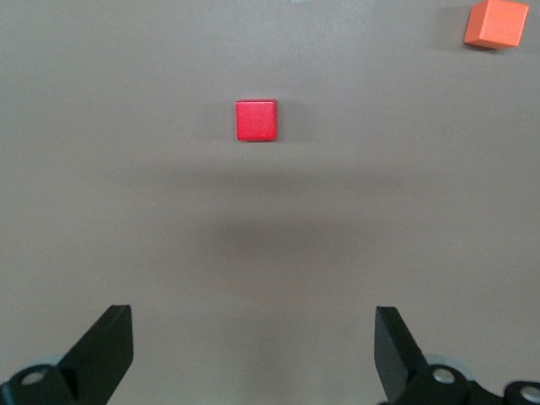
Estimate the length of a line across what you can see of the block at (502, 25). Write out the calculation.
Physical size ≈ 6.4 cm
Edges: (468, 18), (522, 29)
Size in the image = √((522 − 468)² + (29 − 18)²) = 55 px
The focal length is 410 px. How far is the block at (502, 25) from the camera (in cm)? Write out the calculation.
Depth = focal length × physical size / size in the image = 410 × 6.4 / 55 = 47.7 cm
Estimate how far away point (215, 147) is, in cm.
57.3
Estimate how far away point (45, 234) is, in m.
0.61
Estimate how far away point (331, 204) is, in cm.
58.6
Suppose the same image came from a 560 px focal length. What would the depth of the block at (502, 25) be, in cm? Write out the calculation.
Depth = focal length × physical size / size in the image = 560 × 6.4 / 55 = 65.2 cm
